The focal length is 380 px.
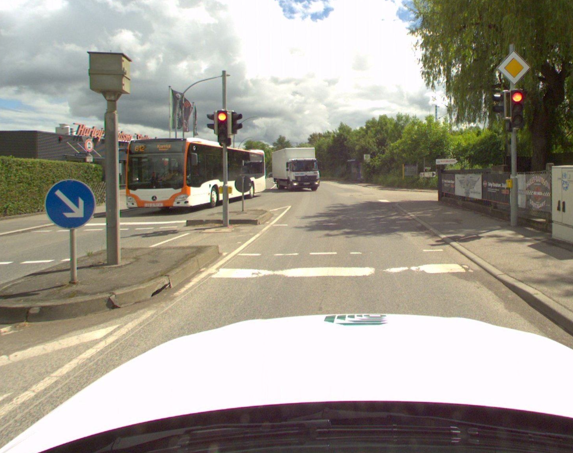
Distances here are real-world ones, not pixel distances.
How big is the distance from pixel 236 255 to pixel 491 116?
15670 mm

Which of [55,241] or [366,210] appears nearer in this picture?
[55,241]

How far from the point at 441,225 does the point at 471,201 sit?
179 inches

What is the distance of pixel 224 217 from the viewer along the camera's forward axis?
11.7 metres

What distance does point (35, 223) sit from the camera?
13467 mm

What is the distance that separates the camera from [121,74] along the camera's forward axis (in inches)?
220

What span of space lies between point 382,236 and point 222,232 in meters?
4.04

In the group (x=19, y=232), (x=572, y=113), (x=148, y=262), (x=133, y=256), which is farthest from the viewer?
(x=572, y=113)

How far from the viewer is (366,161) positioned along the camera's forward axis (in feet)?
145

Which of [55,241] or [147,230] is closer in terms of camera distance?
[55,241]

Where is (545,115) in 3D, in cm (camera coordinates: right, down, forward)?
(1286, -529, 1654)

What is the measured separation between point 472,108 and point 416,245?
1138cm

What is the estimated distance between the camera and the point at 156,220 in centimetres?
1376

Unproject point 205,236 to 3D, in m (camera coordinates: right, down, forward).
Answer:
(-1.81, 0.18, 9.58)

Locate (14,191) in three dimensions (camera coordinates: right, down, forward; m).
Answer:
(-9.14, -1.32, 14.89)

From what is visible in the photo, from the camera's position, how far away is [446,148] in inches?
1320

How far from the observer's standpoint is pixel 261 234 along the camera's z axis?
31.1 ft

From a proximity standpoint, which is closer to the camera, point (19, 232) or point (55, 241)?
point (55, 241)

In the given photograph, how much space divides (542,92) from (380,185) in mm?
22766

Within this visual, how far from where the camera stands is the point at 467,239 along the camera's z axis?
730 centimetres

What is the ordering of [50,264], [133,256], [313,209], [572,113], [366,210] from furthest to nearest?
[572,113] → [313,209] → [366,210] → [50,264] → [133,256]

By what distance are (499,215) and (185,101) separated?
29521 mm

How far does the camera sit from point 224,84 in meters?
10.5
